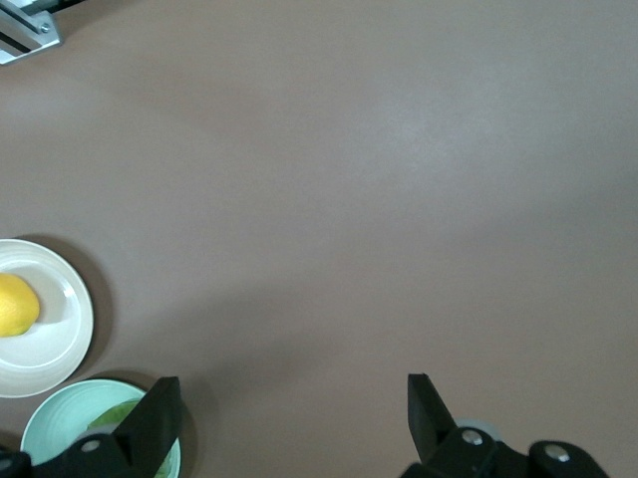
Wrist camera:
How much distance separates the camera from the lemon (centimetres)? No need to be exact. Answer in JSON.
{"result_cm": 44}
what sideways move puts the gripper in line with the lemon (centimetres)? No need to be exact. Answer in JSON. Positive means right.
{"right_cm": -34}
